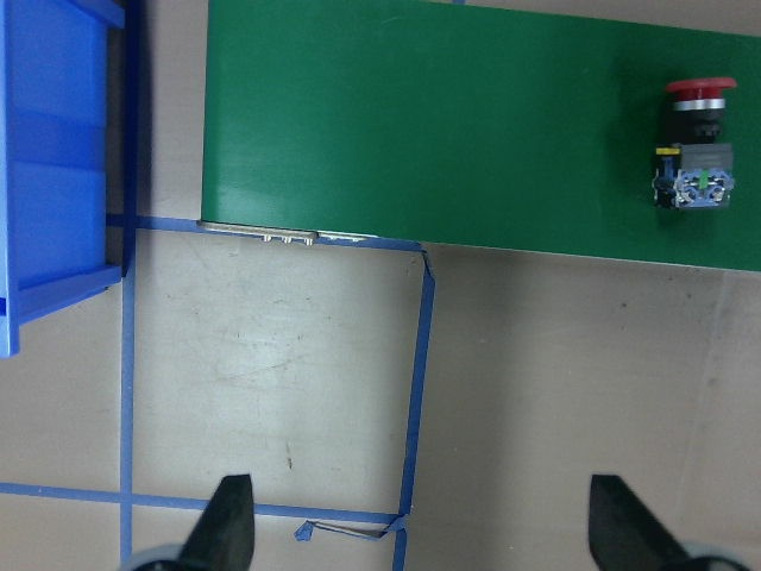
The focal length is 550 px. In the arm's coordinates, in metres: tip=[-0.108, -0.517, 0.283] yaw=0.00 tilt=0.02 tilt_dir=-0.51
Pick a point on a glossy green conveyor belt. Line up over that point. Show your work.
Glossy green conveyor belt: at (410, 119)
Where the gripper would land: (395, 314)
Offset right in the picture ≈ 0.010 m
Offset up in the picture ≈ 0.141 m
Picture right, in the arm's axes = (cos(yaw), sin(yaw)) = (cos(0.00), sin(0.00)) = (1.000, 0.000)
Picture up, in the arm's axes = (-sin(yaw), cos(yaw)) = (0.000, 1.000)
Move = offset right * picture right + offset up * picture up = 0.010 * (1.000, 0.000) + 0.141 * (0.000, 1.000) = (0.010, 0.141) m
New position = tip + move = (-0.108, -0.517) + (0.010, 0.141) = (-0.098, -0.376) m
Length of the move = sqrt(0.010^2 + 0.141^2) = 0.141 m
Lined up before the move (within 0.02 m)? 0.141 >= 0.02, so no
